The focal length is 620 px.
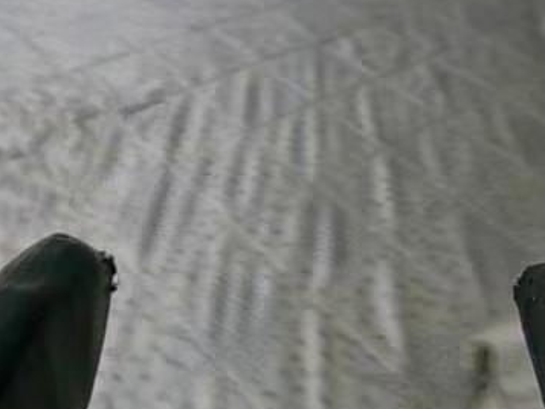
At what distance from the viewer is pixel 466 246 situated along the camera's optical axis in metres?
0.547

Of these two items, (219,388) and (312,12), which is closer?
(219,388)

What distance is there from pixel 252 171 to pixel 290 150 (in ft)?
0.167

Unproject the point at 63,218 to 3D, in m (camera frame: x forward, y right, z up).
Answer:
(0.531, -0.180, -0.013)

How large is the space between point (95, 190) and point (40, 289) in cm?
50.3

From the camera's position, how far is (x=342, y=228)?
550 millimetres

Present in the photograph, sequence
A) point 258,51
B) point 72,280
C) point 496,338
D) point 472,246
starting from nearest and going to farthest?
point 72,280 < point 496,338 < point 472,246 < point 258,51

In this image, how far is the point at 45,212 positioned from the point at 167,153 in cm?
12.9

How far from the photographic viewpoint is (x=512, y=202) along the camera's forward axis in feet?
1.953

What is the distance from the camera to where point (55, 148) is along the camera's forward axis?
59.5cm

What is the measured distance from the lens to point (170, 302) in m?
0.477

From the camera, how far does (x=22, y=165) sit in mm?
577

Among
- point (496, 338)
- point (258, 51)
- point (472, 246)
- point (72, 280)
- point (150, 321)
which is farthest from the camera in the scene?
point (258, 51)

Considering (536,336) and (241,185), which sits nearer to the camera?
(536,336)

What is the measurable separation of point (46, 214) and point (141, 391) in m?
0.196

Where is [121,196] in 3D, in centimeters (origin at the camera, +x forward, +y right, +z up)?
(55.6, -13.6, 0.7)

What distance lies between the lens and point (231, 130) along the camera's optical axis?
635 mm

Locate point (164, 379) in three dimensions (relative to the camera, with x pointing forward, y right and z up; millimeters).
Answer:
(430, -77, -124)

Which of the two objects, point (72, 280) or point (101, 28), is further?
point (101, 28)

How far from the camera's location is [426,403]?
433mm

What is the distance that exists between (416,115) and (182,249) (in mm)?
312

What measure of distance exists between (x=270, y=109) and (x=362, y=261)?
0.220m

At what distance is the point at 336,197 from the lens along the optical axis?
57.7cm
